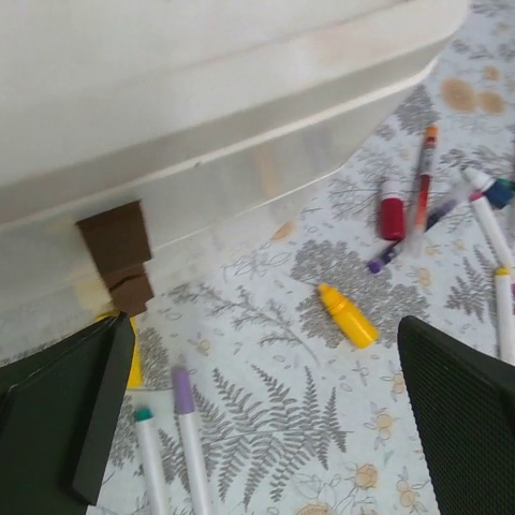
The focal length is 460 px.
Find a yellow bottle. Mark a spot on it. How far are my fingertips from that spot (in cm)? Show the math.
Where the fingertips would meet: pixel (262, 320), depth ≈ 14.9 cm
Yellow bottle: pixel (359, 332), depth ≈ 36.6 cm
Forward = object depth - fingertip depth = 36.6 - 14.9 = 21.7 cm
Right of the fingertips ≈ 7.4 cm
Down from the fingertips ≈ 3.6 cm
Straight-line distance = sqrt(forward^2 + right^2 + down^2) = sqrt(21.7^2 + 7.4^2 + 3.6^2) = 23.2 cm
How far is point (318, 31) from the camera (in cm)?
13.0
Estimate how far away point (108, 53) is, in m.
0.118
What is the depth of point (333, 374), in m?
0.369
